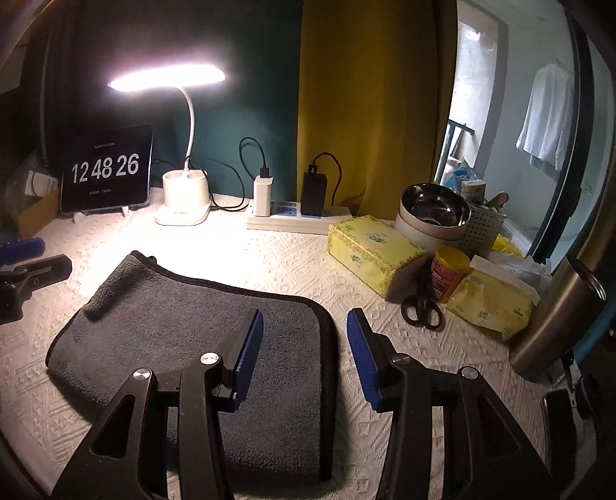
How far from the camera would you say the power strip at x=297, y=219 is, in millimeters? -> Approx. 388 mm.
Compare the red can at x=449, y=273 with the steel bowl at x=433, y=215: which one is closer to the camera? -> The red can.
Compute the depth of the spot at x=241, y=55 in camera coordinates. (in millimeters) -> Approx. 288 mm.
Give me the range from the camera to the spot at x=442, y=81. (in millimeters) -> Approx. 270 mm.
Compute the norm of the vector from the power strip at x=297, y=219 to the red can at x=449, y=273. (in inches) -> Approx. 9.7 in.
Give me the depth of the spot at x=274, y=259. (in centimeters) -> Approx. 33.3 cm.
